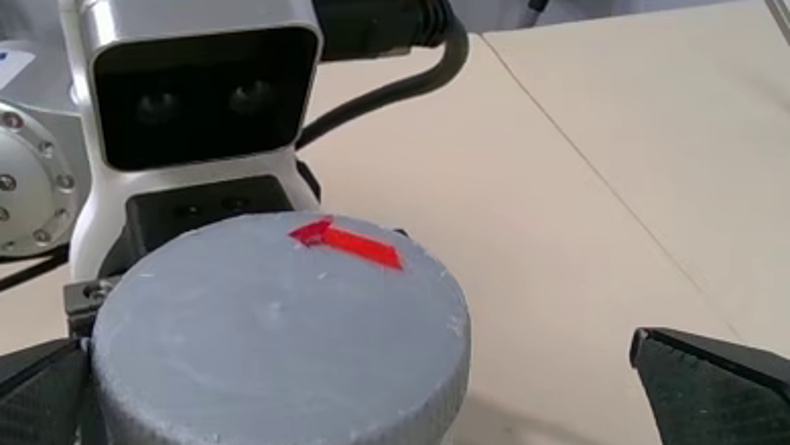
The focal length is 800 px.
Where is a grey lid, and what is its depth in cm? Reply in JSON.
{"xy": [279, 372], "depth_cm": 9.1}
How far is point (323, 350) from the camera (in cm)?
9.4
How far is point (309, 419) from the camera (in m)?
0.085
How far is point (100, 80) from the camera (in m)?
0.139
